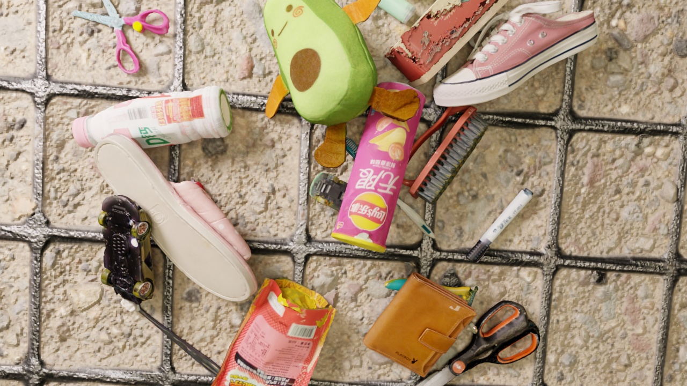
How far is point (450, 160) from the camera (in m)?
0.635
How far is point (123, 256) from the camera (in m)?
0.625
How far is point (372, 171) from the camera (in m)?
0.602
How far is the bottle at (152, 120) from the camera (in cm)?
64.5
